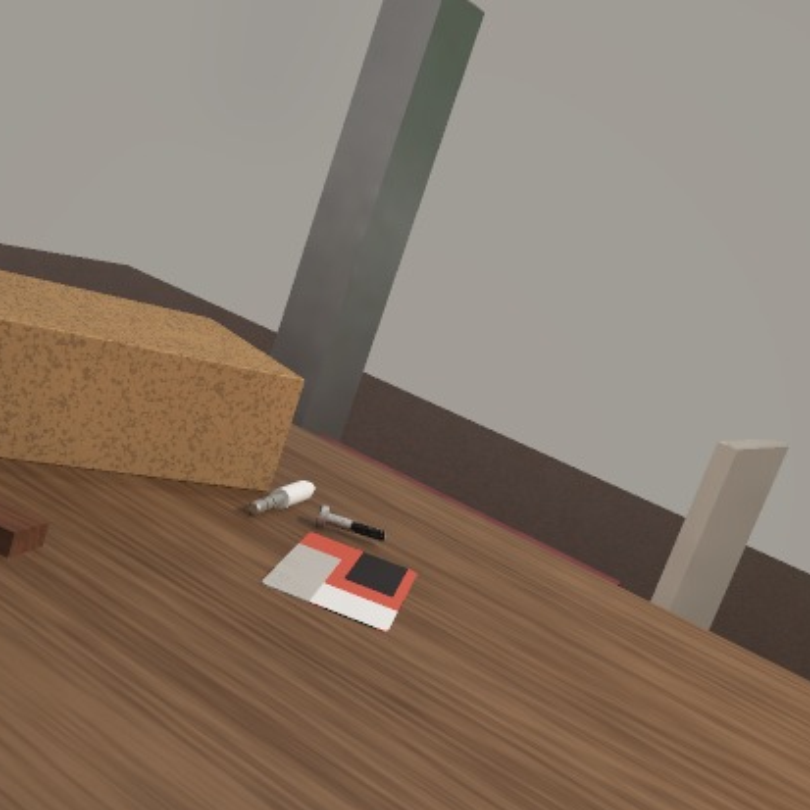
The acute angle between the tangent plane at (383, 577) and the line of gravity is 90°.
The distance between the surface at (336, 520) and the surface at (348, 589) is 0.072 m.
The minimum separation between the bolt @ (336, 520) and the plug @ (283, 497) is 0.015 m.
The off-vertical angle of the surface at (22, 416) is 0°.
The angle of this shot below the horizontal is 10°.
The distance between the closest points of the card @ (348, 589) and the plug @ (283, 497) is 0.021 m.
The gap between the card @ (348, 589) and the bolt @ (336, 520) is 0.008 m.
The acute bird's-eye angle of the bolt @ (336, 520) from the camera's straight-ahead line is 86°.
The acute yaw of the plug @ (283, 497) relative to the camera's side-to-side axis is 71°.
